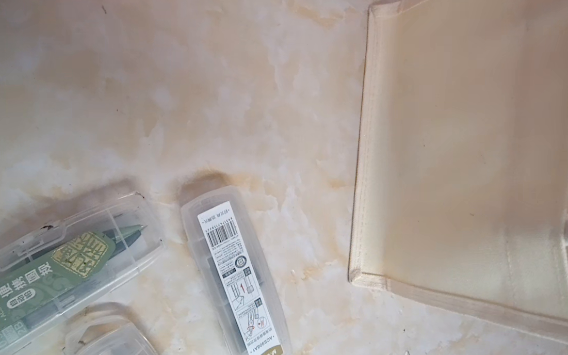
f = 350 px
Distance of the point at (147, 163) from the lens?
(A) 21.6 centimetres
(B) 7.1 centimetres
(C) 12.4 centimetres
(D) 37.7 centimetres
=> (A)
Distance of the point at (513, 292) from the lens?
(A) 34.9 centimetres
(B) 22.6 centimetres
=> (B)
Distance of the point at (7, 25) from the lens?
(A) 11.0 centimetres
(B) 18.0 centimetres
=> (B)
Distance of the point at (113, 184) from the lens?
(A) 44.7 centimetres
(B) 20.3 centimetres
(C) 66.2 centimetres
(D) 30.1 centimetres
=> (B)
Distance of the point at (421, 287) from the lens?
(A) 27.5 centimetres
(B) 8.2 centimetres
(C) 15.0 centimetres
=> (A)
Distance of the point at (6, 119) from the lens?
(A) 8.3 centimetres
(B) 17.5 centimetres
(C) 77.4 centimetres
(D) 36.8 centimetres
=> (B)
